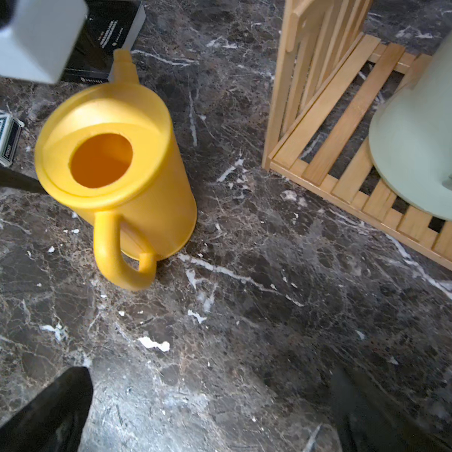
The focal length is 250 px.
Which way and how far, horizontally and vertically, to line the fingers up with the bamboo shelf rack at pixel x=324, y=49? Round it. right: 10 cm, up: 12 cm
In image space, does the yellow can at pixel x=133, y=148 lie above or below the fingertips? above
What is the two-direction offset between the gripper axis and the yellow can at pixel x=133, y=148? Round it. left: 5 cm, up: 6 cm
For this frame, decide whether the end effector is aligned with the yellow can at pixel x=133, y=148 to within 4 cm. nope
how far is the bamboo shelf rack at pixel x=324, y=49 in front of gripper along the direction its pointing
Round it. ~20 cm
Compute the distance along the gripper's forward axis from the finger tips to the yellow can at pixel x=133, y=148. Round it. ~10 cm
